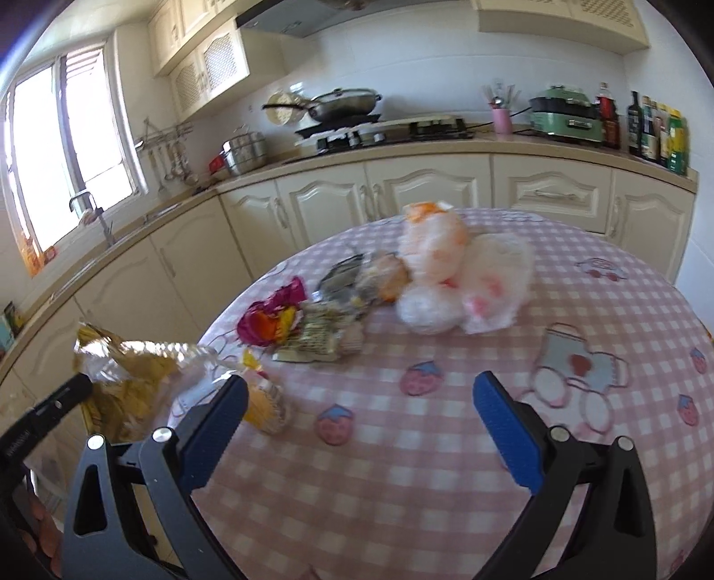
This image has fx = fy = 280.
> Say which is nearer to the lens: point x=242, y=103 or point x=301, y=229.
point x=301, y=229
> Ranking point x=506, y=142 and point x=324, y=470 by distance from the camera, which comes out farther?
point x=506, y=142
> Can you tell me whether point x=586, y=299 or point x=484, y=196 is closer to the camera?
point x=586, y=299
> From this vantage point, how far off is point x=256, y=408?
152 millimeters
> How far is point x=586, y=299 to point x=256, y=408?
290 millimeters
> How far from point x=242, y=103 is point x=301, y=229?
1191 millimeters
